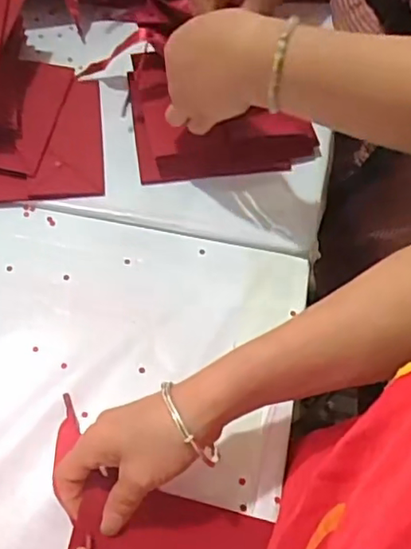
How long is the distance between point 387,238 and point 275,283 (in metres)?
0.25

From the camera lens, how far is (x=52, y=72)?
60.4 cm

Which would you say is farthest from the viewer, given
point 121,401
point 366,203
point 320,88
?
point 366,203

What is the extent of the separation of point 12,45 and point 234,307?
0.36m

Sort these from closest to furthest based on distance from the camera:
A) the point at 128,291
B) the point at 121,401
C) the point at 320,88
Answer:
the point at 320,88
the point at 121,401
the point at 128,291

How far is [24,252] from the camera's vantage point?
51.6 cm

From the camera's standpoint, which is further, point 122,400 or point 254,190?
point 254,190

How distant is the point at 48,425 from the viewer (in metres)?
0.44

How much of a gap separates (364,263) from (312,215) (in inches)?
8.77

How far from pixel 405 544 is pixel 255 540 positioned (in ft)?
0.77

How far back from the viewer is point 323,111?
414 mm

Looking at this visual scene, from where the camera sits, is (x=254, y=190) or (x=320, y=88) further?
(x=254, y=190)

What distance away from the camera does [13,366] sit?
1.505 feet

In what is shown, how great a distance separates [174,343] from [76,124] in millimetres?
239

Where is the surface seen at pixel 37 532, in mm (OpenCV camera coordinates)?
(-119, 183, 399)

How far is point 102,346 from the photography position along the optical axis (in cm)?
47.6

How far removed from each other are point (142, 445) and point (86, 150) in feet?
1.03

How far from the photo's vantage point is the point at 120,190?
1.787ft

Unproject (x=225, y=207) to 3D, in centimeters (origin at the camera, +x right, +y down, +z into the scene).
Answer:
(1.7, -5.9, 54.4)

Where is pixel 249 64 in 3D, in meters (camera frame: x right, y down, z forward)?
(0.030, -0.145, 0.432)

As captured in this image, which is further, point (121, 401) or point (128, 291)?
point (128, 291)

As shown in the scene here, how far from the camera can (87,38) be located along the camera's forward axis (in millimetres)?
637

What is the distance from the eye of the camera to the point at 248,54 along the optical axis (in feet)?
1.41
